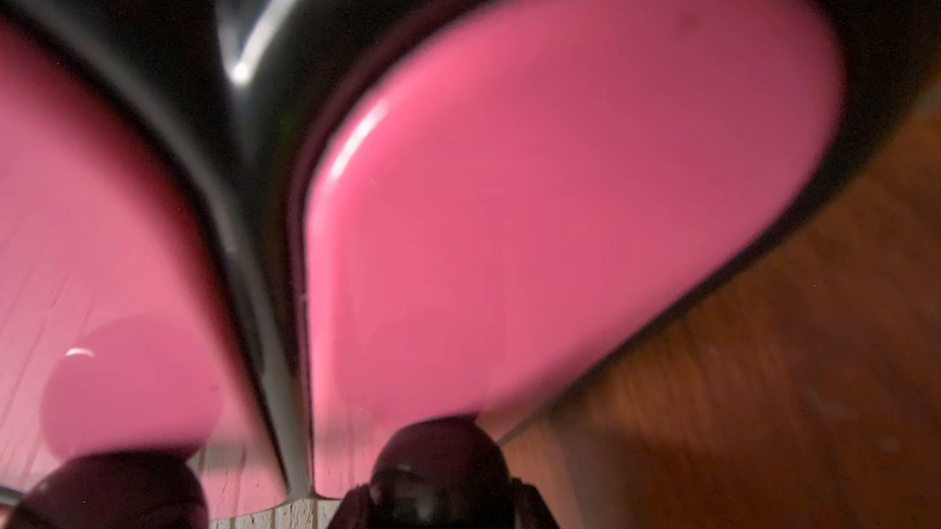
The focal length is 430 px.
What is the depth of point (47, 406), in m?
0.061
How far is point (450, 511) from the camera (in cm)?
7.7
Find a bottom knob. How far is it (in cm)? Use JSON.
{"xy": [441, 509], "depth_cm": 7.7}
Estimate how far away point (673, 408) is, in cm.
7.2
